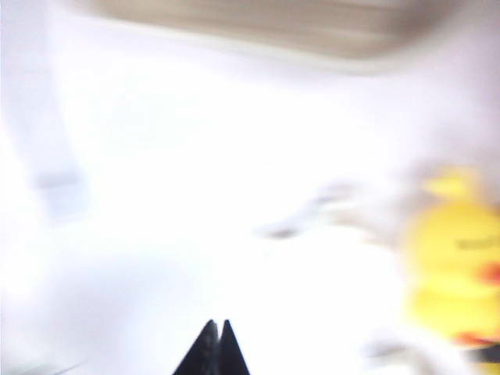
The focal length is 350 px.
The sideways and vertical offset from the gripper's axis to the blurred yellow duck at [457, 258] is 94 mm right and 24 mm down.
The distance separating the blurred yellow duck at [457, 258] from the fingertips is 111 mm.
